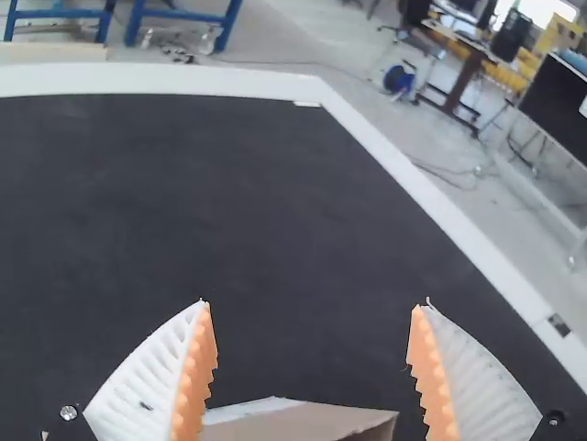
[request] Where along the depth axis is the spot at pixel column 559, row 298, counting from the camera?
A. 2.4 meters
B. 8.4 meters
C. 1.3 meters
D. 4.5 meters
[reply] A.
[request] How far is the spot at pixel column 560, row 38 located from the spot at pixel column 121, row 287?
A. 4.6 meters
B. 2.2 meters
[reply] A.
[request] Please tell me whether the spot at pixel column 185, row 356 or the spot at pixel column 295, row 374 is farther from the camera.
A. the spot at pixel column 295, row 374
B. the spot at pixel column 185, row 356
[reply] A.
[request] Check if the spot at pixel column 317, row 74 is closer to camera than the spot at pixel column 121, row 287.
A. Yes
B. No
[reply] B.
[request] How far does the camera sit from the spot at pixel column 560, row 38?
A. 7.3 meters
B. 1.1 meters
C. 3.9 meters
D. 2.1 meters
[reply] C.
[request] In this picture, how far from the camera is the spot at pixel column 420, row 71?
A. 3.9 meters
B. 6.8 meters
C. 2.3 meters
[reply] A.
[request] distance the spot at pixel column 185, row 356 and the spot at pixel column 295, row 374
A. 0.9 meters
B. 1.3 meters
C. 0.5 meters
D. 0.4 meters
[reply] D.
